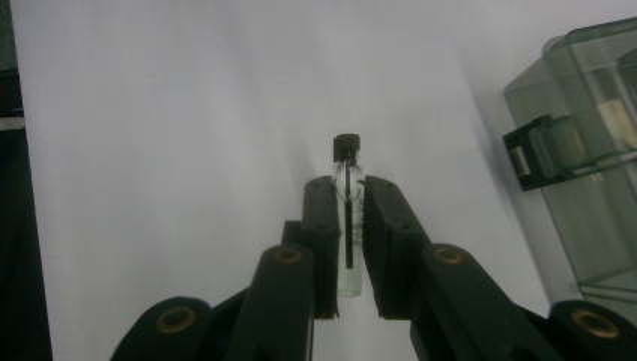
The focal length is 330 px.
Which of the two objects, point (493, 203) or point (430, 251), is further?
point (493, 203)

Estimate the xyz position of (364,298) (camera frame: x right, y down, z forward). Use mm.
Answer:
(19, 49, 134)

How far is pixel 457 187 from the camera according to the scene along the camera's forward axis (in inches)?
5.74

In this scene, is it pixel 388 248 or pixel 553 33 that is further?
pixel 553 33

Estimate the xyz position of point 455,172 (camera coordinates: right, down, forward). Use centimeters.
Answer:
(6.2, -0.4, 14.7)

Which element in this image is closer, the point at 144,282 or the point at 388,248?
the point at 388,248

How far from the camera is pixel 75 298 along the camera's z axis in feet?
0.428

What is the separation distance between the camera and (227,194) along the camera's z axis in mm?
141

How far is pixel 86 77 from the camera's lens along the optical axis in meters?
0.146

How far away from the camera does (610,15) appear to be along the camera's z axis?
0.169 metres

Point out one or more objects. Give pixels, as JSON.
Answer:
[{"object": "small clear glass vial", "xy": [349, 172]}]

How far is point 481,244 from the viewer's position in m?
0.142

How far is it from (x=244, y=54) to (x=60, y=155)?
0.298 feet

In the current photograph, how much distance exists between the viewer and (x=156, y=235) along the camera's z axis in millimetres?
136

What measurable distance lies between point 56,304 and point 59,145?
0.066m

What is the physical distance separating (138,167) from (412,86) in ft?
0.422

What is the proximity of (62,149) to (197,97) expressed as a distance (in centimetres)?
6.1

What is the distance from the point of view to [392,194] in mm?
88
